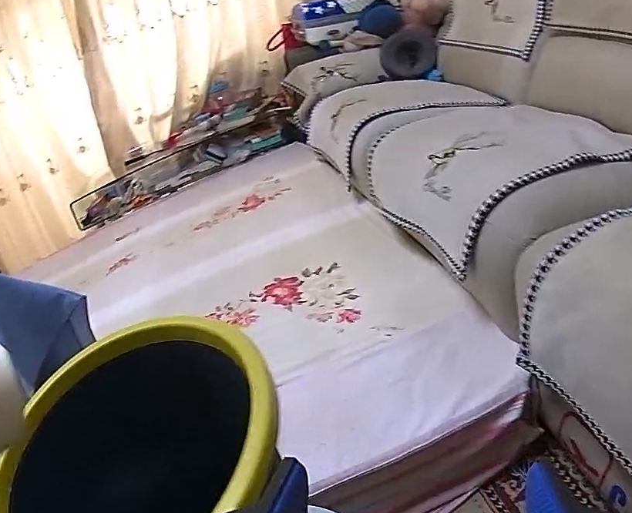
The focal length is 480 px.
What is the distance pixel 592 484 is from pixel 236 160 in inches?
84.47

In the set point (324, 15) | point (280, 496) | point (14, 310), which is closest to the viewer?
point (280, 496)

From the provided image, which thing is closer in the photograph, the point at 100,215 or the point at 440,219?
the point at 440,219

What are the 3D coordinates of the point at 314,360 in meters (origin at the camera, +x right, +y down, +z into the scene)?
(-0.006, 0.216, 0.975)

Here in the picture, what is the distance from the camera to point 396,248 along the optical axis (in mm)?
1256

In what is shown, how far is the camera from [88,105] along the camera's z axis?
248.3 centimetres

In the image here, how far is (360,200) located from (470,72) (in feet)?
2.205

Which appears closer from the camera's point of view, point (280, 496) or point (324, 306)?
point (280, 496)

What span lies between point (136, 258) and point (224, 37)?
1459 mm

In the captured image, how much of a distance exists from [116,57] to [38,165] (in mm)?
750

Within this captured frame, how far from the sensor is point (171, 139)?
101.33 inches

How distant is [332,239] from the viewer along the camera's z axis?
141.0cm

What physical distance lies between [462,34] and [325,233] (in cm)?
99.3

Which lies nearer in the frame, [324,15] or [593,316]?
[593,316]

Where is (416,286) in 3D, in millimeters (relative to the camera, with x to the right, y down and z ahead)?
(233, 70, 1087)

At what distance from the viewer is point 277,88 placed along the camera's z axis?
2.674 metres

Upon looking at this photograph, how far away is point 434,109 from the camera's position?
54.95 inches

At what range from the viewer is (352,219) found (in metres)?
1.482

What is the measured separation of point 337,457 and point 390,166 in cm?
73.2

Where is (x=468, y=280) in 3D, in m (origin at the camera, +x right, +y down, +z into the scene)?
(0.293, 0.043, 0.883)

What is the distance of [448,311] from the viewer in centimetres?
97.5

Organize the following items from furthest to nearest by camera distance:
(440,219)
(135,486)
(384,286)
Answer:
(384,286), (440,219), (135,486)

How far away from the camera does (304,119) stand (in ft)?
6.511
